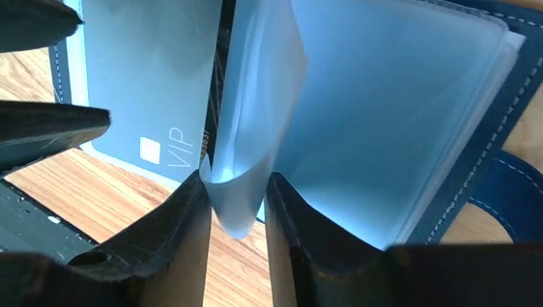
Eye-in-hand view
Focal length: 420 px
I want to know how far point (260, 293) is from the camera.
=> About 208 mm.
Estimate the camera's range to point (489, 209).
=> About 139 mm.
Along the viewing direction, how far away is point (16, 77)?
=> About 179 mm.
